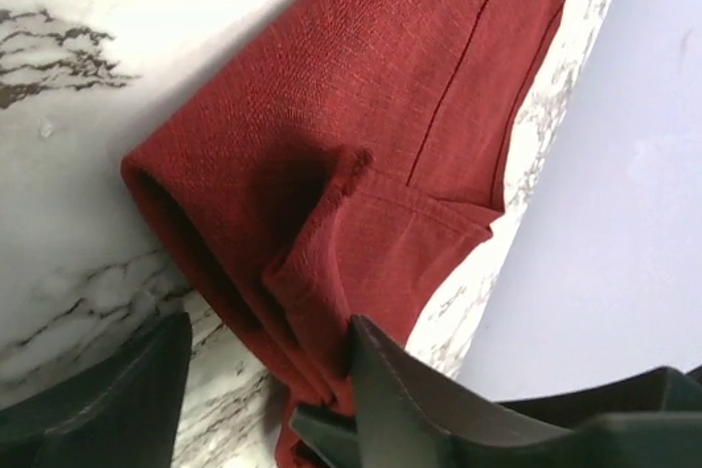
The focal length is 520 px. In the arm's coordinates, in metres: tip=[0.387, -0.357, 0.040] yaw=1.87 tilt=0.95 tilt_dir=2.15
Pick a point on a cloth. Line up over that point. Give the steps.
Cloth: pixel (319, 188)
Where the gripper would land: (267, 326)
Error right in the picture ≈ 0.040 m
Error up in the picture ≈ 0.024 m
Picture right, in the arm's axes = (cos(yaw), sin(yaw)) = (cos(1.87), sin(1.87)) = (-0.295, 0.956)
Picture up, in the arm's axes = (-sin(yaw), cos(yaw)) = (-0.956, -0.295)
Move = error right × picture right + error up × picture up = 0.040 × (-0.295, 0.956) + 0.024 × (-0.956, -0.295) = (-0.035, 0.031) m
Target = tip + move = (0.387, -0.357) + (-0.035, 0.031) = (0.352, -0.326) m
Length of the move = √((-0.035)² + 0.031²) = 0.047 m
Lined up already (within 0.02 m)? 0.047 ≥ 0.02, so no
